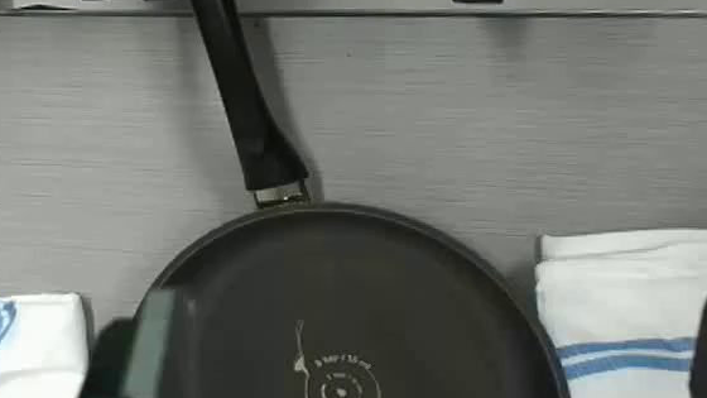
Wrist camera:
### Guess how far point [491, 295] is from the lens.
About 0.631 m

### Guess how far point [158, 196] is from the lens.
About 0.681 m

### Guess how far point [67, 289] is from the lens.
About 0.712 m

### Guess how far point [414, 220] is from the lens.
About 0.618 m

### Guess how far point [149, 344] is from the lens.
About 0.136 m

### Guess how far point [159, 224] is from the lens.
About 0.686 m

